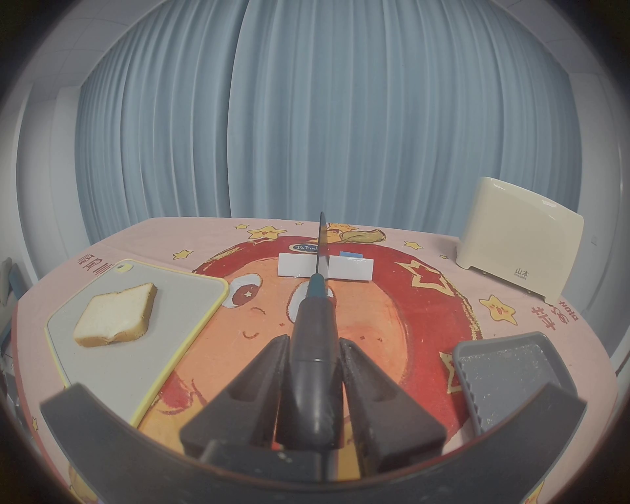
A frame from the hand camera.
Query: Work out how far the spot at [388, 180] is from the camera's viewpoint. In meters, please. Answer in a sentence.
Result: The distance between the lens and the spot at [388, 180] is 0.788 m.
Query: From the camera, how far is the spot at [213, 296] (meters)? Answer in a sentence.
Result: From where the picture was taken, the spot at [213, 296] is about 0.162 m away.
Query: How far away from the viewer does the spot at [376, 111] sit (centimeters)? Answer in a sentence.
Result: The spot at [376, 111] sits 65.0 cm from the camera.
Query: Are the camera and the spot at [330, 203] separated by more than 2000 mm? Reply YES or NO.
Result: NO.
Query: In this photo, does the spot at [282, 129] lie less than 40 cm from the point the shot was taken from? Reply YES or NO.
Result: NO.
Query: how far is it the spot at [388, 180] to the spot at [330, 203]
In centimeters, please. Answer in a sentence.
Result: The straight-line distance between the spot at [388, 180] and the spot at [330, 203] is 32.2 cm.
